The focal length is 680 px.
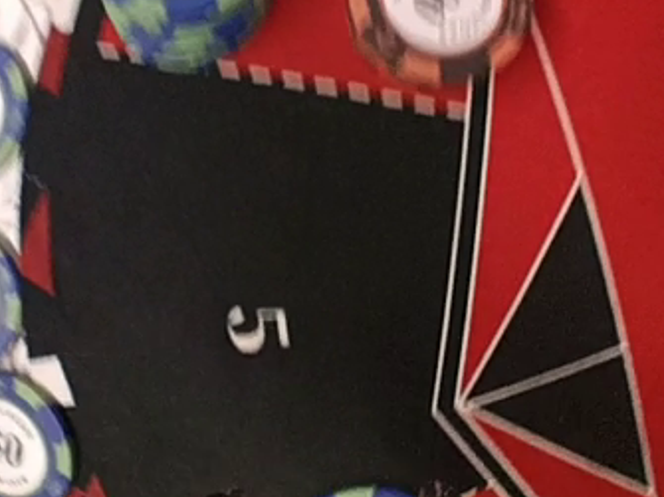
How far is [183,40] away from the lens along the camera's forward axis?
5.40 inches

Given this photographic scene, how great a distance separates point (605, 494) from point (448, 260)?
7.3cm

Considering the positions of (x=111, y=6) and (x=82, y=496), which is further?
(x=82, y=496)

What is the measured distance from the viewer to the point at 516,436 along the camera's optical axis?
15.2 centimetres

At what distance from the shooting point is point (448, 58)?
13.2 centimetres

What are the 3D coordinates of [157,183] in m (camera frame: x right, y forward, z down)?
(-0.040, 0.151, -0.015)

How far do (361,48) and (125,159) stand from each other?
0.060 meters

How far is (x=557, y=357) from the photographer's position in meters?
0.152

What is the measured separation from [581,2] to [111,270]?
129 mm

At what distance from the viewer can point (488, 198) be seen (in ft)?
0.493

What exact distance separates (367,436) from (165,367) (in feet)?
0.162

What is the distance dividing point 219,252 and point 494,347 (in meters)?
0.066

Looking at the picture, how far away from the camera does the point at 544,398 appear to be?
15.2 centimetres

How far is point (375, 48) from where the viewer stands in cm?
13.2

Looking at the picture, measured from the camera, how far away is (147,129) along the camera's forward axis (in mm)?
151

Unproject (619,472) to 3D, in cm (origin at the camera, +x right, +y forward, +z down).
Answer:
(7.1, 15.3, 5.7)

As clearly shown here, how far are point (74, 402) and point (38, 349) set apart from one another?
1.6cm

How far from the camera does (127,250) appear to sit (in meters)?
0.152

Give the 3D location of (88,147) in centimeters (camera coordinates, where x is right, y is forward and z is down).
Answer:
(-5.7, 15.1, -2.3)
